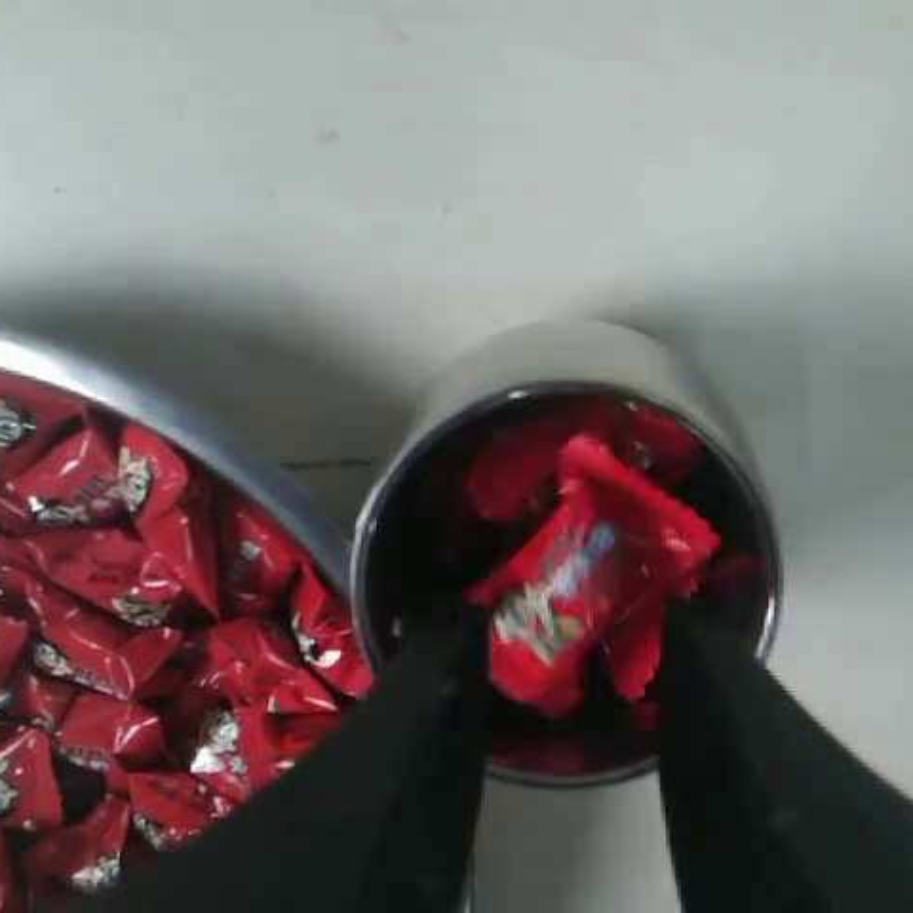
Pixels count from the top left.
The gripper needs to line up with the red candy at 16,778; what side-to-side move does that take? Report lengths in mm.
Left by 128 mm.

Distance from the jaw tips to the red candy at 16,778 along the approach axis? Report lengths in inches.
2.9 in.

